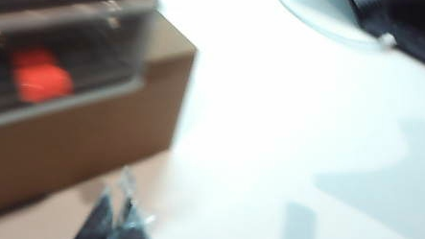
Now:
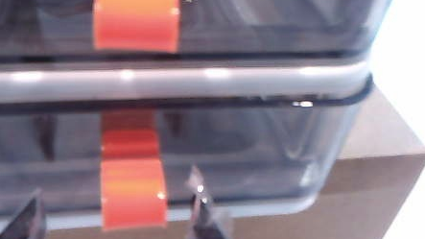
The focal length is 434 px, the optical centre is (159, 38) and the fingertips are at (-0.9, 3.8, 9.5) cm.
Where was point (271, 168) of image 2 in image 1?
[110, 65]
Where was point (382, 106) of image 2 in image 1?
[166, 28]
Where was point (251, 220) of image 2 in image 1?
[105, 104]
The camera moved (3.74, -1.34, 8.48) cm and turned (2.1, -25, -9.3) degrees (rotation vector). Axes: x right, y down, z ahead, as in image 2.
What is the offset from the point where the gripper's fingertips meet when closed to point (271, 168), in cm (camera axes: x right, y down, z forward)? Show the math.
Same point in image 1: (110, 65)
Lens distortion: small
With the camera's turn undone = (110, 65) rotated by (-2.1, 25, 9.3) degrees = (299, 90)
Parallax in y = 90 - 168 = -78 px
Pixels from centre = 90 - 38 = 52 px
Depth = (focal length · move down - pixels from centre · move ahead) / parallax = (434 · (-1.34) - 52 · 8.48) / (-78) = (-581.56 - 440.96) / (-78) = -1022.52 / (-78) = 13.1 cm
Right of the camera = (x - centre x) · depth / focal length = (271 - 159) · 13.1 / 434 = 3.4 cm
Down from the camera = (y - centre y) · depth / focal length = (168 - 38) · 13.1 / 434 = 3.9 cm
From the fingertips = (right, down, depth) - fingertips = (3.4, 3.9, 13.1) - (-0.9, 3.8, 9.5) = (4.3, 0.1, 3.6) cm
Would the fingertips close on that exact spot? no
